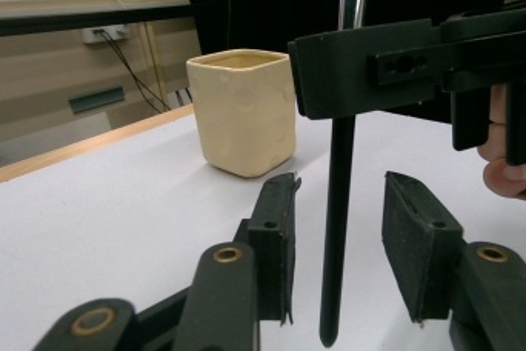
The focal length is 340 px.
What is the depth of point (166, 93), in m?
1.555
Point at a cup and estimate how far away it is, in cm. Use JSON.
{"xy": [239, 77], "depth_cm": 27.8}
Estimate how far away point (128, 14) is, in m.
1.069
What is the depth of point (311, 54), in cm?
9.1
